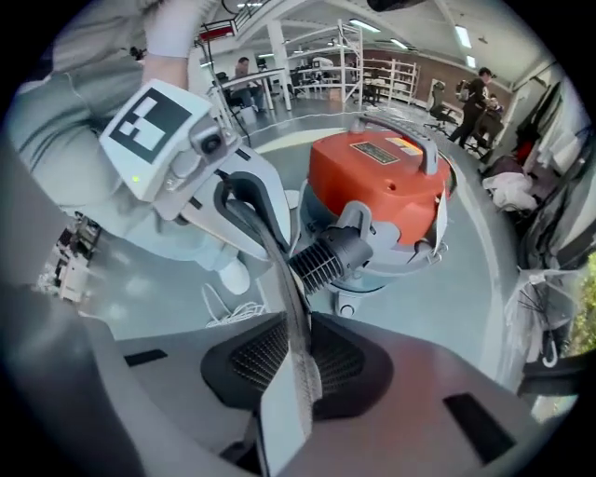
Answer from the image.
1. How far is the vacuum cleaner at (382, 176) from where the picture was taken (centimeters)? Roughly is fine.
Approx. 13 cm
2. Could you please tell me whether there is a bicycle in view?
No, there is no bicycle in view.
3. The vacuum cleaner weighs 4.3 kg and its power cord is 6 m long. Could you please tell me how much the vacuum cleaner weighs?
4.3 kg
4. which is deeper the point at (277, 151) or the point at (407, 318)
The point at (277, 151)
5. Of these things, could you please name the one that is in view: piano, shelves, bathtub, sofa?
Shelves
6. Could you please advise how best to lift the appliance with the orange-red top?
Grip it firmly by the handle on top and keep it upright as you lift.
